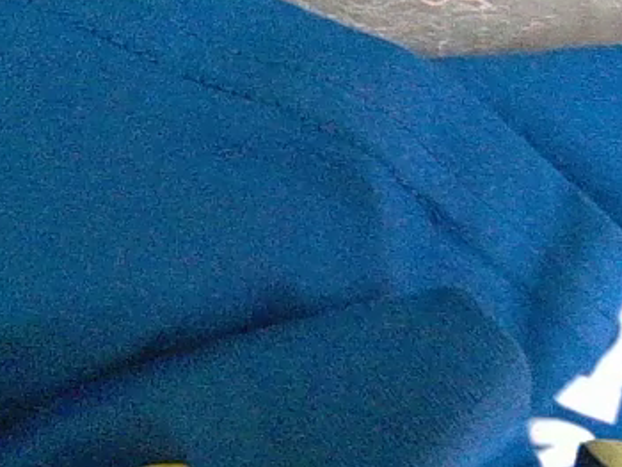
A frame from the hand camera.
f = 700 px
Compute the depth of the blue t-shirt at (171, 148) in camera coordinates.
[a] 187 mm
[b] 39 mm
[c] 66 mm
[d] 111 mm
d
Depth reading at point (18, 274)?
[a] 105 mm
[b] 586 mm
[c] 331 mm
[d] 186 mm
a
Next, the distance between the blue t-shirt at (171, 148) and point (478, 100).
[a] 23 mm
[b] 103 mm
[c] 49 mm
c
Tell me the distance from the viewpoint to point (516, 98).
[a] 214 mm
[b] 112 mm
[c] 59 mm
b
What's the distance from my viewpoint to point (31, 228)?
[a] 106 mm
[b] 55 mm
a
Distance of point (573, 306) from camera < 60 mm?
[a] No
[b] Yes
a
